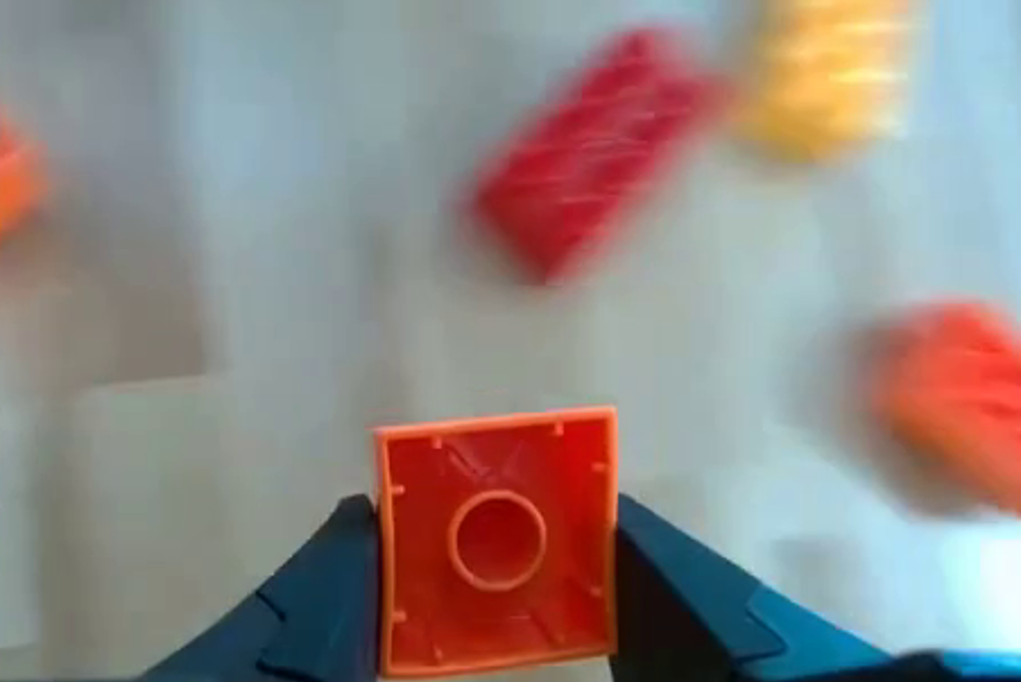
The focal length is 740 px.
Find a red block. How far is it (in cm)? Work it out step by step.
Pixel: (589, 155)
Edges: (508, 240), (685, 59)
Span in pixels = √((685 - 508)² + (240 - 59)²) = 253 px
Real span ≈ 6.6 cm
Depth = focal length · real span / span in pixels = 740 · 6.6 / 253 = 19.3 cm
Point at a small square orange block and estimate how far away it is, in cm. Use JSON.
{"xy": [976, 395], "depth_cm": 19.7}
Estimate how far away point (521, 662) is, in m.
0.092
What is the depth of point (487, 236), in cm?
18.5
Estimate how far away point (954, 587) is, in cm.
21.2
